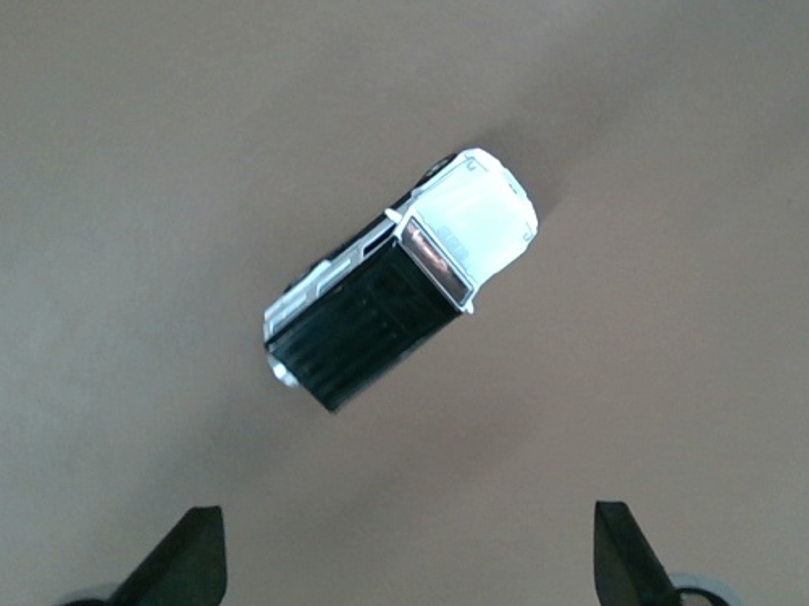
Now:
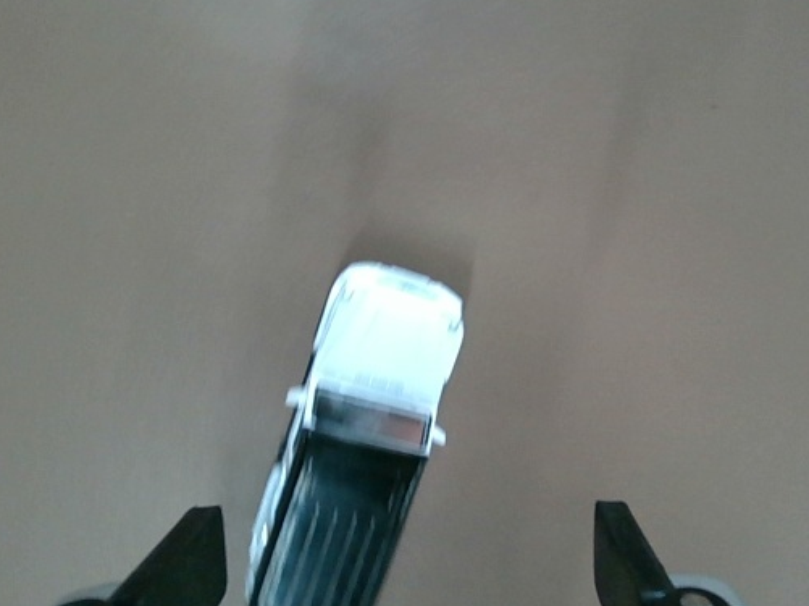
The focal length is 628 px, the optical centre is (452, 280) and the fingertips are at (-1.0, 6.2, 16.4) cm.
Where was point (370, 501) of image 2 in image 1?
[402, 319]
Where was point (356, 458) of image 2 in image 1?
[414, 281]
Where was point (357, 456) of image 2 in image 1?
[416, 281]
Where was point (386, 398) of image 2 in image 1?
[451, 256]
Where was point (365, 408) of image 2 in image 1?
[435, 253]
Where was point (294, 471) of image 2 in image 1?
[366, 262]
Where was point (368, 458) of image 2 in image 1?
[422, 288]
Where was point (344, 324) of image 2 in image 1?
[456, 185]
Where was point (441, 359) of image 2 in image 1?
[504, 253]
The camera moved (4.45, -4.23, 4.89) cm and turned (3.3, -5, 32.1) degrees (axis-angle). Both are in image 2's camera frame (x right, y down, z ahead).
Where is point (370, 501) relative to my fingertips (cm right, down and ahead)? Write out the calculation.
Match in image 1: (402, 319)
Lens distortion: small
With the camera's turn undone = (402, 319) rotated by (-3.3, 5, -32.1) degrees = (492, 359)
Parallax in y = 359 - 501 = -142 px
Pixels from centre = 359 - 280 = 79 px
Depth = (focal length * move down - pixels from centre * move ahead) / parallax = (628 * (-4.23) - 79 * 4.89) / (-142) = (-2656.44 - 386.31) / (-142) = -3042.75 / (-142) = 21.4 cm
Right of the camera = (x - centre x) * depth / focal length = (370 - 452) * 21.4 / 628 = -2.8 cm
Down from the camera = (y - centre y) * depth / focal length = (501 - 280) * 21.4 / 628 = 7.5 cm
Offset = (right, down, depth) - fingertips = (-2.8, 7.5, 21.4) - (-1.0, 6.2, 16.4) = (-1.8, 1.3, 5.0) cm
Between the fingers? no
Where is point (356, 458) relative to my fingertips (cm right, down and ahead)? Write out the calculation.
Match in image 1: (414, 281)
Lens distortion: small
With the camera's turn undone = (414, 281) rotated by (-3.3, 5, -32.1) degrees = (482, 320)
Parallax in y = 320 - 458 = -138 px
Pixels from centre = 320 - 280 = 40 px
Depth = (focal length * move down - pixels from centre * move ahead) / parallax = (628 * (-4.23) - 40 * 4.89) / (-138) = (-2656.44 - 195.6) / (-138) = -2852.04 / (-138) = 20.7 cm
Right of the camera = (x - centre x) * depth / focal length = (356 - 452) * 20.7 / 628 = -3.2 cm
Down from the camera = (y - centre y) * depth / focal length = (458 - 280) * 20.7 / 628 = 5.9 cm
Offset = (right, down, depth) - fingertips = (-3.2, 5.9, 20.7) - (-1.0, 6.2, 16.4) = (-2.2, -0.3, 4.3) cm
Between the fingers? no
